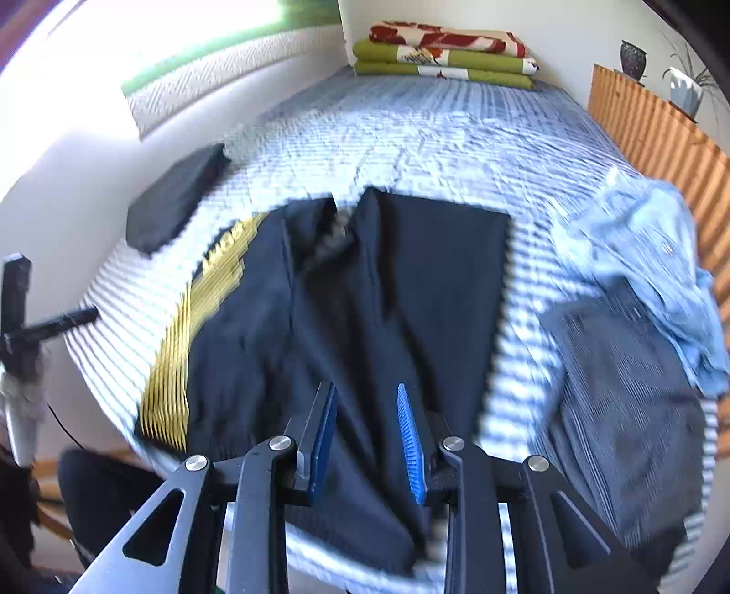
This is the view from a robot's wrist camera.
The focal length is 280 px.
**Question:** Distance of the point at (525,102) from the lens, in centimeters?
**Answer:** 68.2

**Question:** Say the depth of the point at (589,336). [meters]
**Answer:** 0.224

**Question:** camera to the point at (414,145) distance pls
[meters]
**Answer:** 0.501

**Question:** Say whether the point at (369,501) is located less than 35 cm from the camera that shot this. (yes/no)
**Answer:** Yes

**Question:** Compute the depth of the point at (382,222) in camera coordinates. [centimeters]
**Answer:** 36.7

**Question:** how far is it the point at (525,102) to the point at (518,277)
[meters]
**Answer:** 0.917

